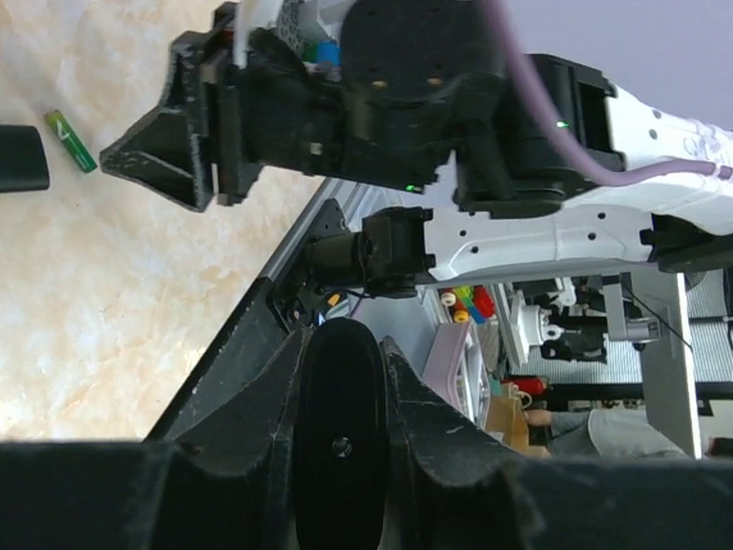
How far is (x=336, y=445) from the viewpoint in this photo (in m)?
0.088

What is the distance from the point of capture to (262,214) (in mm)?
559

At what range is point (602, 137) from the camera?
0.314 metres

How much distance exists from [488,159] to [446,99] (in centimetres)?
6.3

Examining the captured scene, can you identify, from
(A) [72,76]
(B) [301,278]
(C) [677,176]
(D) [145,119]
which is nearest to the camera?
(D) [145,119]

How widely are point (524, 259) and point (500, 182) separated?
0.769 ft

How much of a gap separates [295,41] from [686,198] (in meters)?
0.452

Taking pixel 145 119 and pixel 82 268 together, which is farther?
pixel 82 268

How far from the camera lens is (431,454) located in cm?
7.6

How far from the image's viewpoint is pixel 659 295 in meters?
0.989

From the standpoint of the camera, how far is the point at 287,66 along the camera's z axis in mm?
302

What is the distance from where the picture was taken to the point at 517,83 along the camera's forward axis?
28.4 cm

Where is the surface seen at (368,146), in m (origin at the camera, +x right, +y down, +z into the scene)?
(0.001, -0.067, 0.290)

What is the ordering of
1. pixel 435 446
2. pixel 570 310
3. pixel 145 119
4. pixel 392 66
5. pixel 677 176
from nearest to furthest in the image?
pixel 435 446 < pixel 392 66 < pixel 145 119 < pixel 677 176 < pixel 570 310

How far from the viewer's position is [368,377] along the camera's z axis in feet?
0.295

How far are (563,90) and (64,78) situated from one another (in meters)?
0.315

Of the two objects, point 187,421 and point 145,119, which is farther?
point 187,421

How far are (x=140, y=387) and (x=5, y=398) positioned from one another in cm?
10.0

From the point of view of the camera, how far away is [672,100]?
2.376 ft

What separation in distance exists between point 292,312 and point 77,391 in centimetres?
24.8

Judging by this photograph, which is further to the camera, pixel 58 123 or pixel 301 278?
pixel 301 278

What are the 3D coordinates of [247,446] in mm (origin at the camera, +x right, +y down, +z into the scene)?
(-17, 24, 77)

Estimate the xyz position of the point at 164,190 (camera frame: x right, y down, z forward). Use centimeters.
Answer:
(-12.6, -5.3, 34.0)
